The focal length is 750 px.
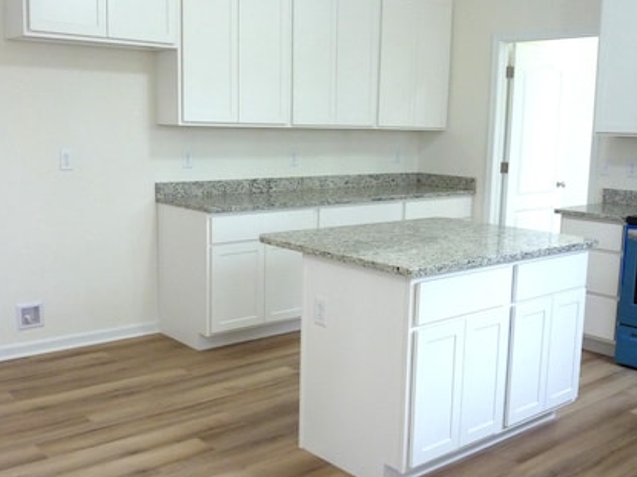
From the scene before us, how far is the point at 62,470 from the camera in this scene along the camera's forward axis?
2950 millimetres

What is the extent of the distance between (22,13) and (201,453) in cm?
232

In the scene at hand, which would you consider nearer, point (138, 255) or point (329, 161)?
point (138, 255)

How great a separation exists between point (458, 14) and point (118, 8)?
2799 millimetres

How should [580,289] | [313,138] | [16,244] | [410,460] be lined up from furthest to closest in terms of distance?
[313,138] → [16,244] → [580,289] → [410,460]

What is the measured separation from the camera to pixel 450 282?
275 centimetres

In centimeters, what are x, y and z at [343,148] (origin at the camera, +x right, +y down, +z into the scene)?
(19, -68, 562)

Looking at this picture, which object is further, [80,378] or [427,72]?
[427,72]

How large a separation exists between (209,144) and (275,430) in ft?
7.12

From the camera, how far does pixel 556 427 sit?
3.45 meters

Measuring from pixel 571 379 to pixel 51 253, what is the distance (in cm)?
290

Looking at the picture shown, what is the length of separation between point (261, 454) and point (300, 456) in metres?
0.16

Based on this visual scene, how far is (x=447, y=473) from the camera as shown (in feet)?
9.79

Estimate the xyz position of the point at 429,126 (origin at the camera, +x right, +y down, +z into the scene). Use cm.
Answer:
(86, -87, 577)

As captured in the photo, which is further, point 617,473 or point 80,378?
point 80,378

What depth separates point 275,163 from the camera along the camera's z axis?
5240mm

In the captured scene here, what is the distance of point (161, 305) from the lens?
15.6 feet

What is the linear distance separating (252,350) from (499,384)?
1851 millimetres

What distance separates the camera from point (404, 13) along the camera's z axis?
5.43 m

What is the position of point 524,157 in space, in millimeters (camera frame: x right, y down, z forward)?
(1579, -624, 5696)

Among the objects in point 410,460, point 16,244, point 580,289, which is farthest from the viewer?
point 16,244

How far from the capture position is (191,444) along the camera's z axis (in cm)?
321

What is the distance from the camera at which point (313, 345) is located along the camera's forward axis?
3.04 metres
